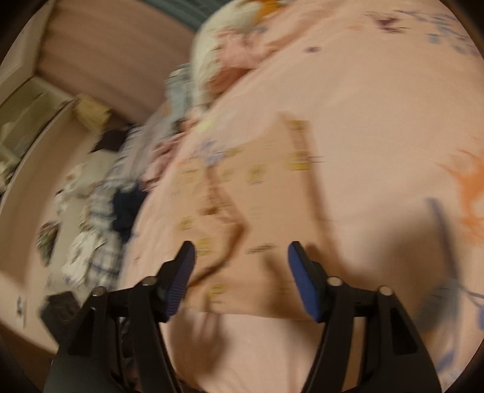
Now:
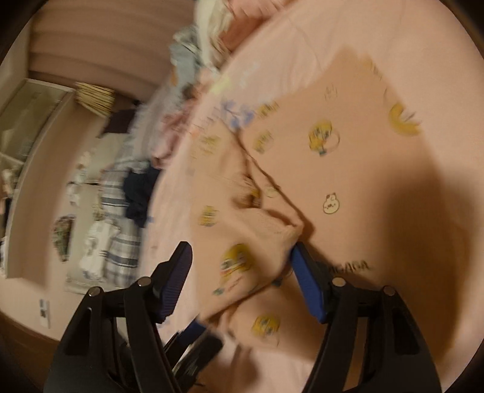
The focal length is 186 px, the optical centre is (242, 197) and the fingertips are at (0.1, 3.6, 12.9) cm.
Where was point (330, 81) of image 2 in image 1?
[273, 134]
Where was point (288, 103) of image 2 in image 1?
[244, 149]
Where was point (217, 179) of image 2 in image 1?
[193, 199]
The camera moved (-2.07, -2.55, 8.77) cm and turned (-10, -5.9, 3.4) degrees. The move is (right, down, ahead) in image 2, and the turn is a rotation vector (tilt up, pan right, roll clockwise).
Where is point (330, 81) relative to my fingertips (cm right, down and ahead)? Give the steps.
In image 1: (273, 134)
Lens distortion: too large to triangulate
Depth by eye ≈ 12.9 cm
Right of the camera ≈ 7.9 cm
Down from the camera ≈ -10.4 cm
Offset = (right, down, depth) - fingertips = (7.9, -10.4, 12.9) - (0.1, 3.6, 12.9) = (7.8, -14.0, 0.0) cm
Between the fingers? no
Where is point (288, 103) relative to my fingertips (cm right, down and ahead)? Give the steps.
In image 1: (244, 149)
Lens distortion: too large to triangulate
Depth by eye ≈ 16.6 cm
Right of the camera ≈ 4.6 cm
Down from the camera ≈ -9.5 cm
Offset = (right, down, depth) - fingertips = (4.6, -9.5, 16.6) - (0.1, 3.6, 12.9) = (4.5, -13.1, 3.7) cm
Between the fingers? no
